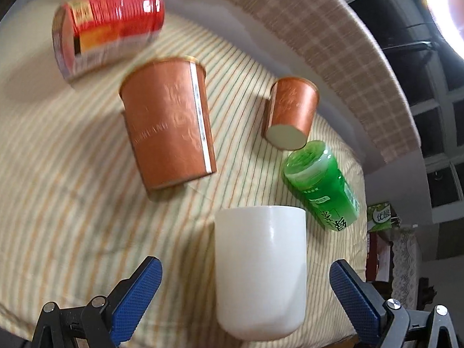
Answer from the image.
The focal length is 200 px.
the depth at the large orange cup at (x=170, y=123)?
108 millimeters
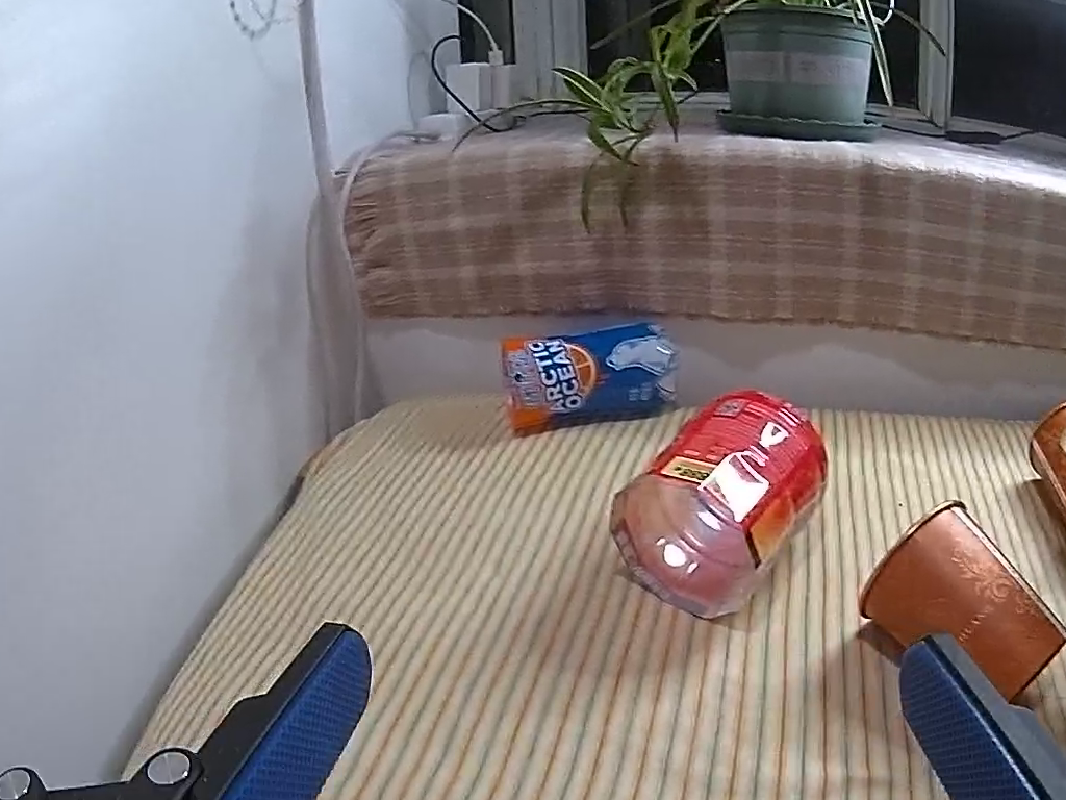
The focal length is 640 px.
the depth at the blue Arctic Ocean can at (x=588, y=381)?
431 millimeters
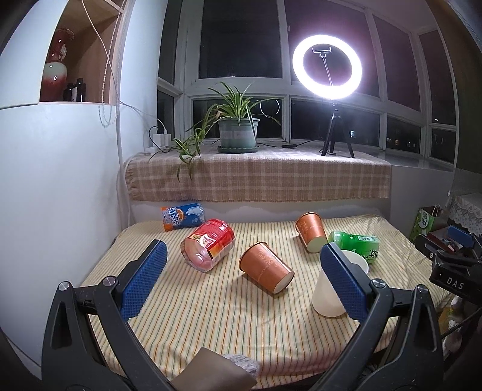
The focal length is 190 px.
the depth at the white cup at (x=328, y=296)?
208 millimeters
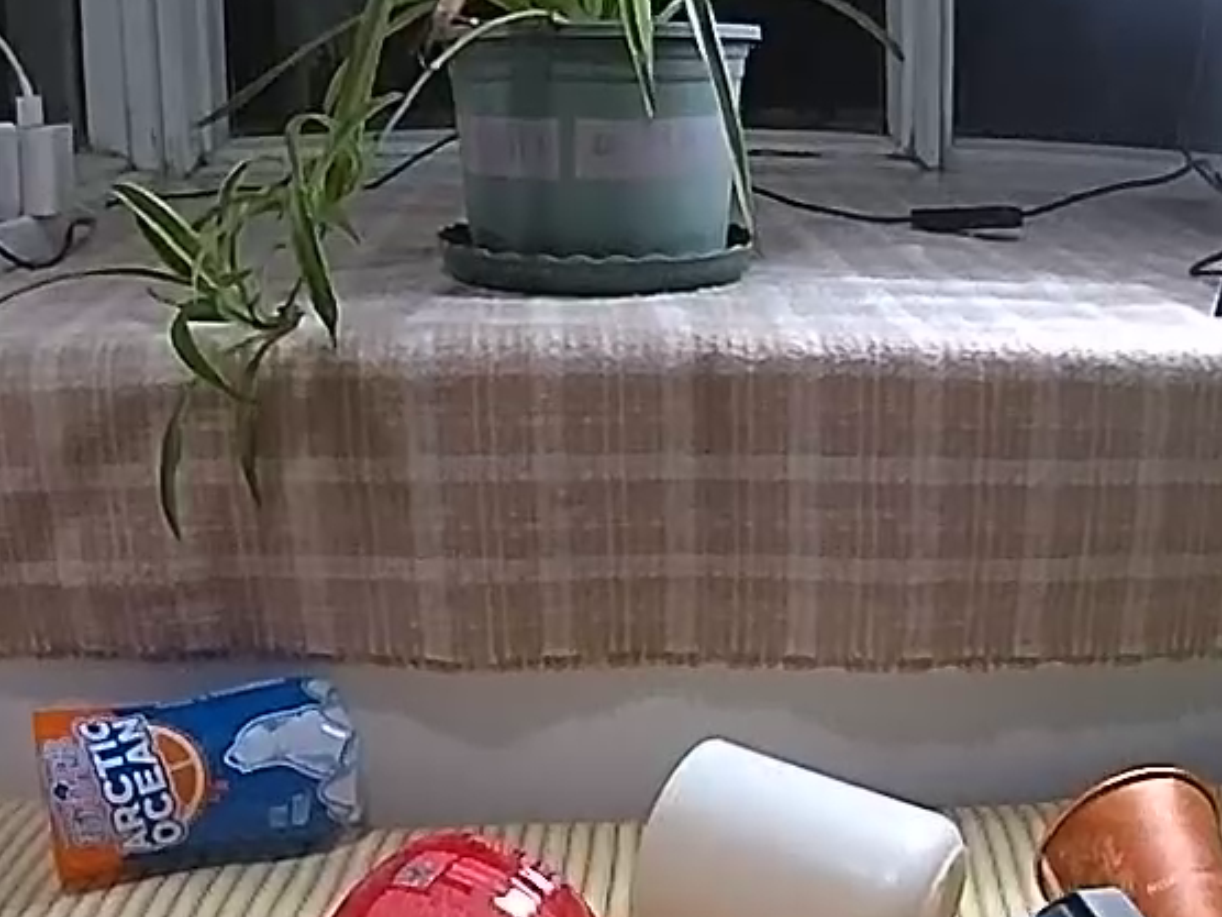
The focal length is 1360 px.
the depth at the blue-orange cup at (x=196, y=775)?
481 millimeters
